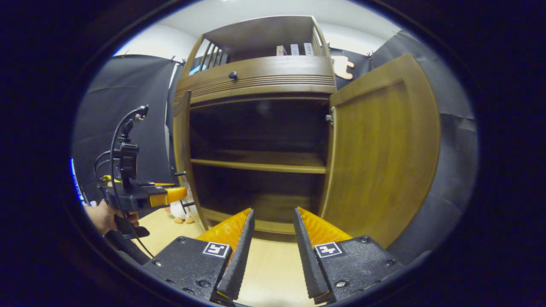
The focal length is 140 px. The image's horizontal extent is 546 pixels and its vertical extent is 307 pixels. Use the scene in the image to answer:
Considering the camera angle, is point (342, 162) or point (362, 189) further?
point (342, 162)

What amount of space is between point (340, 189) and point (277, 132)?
0.444m

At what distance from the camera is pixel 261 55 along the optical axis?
65.8 cm

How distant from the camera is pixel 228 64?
0.328 metres

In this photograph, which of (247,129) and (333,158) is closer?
(333,158)

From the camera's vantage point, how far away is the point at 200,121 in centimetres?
54.7

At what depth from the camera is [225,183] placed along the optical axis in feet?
2.640

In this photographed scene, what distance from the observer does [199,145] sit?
563 millimetres

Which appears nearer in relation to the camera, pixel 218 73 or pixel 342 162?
pixel 342 162

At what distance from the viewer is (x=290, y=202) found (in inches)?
25.81

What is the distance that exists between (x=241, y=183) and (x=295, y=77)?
68.7cm

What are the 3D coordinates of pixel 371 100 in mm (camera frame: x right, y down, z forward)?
(140, -91, 144)

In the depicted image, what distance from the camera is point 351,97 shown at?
0.646 feet

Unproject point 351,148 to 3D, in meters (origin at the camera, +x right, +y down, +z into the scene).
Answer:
(0.145, -0.018, 0.228)

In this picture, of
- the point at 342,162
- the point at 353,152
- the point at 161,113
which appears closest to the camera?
the point at 353,152

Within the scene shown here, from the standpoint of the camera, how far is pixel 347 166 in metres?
0.245

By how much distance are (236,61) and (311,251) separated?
3.455ft

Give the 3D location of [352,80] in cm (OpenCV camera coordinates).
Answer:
(62.7, -69.0, 79.8)

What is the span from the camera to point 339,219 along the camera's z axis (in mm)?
250

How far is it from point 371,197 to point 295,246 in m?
0.485

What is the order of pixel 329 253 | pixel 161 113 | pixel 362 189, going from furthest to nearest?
pixel 161 113, pixel 362 189, pixel 329 253

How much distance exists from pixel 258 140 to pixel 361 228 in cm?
59.0

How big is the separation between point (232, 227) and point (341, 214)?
242 millimetres
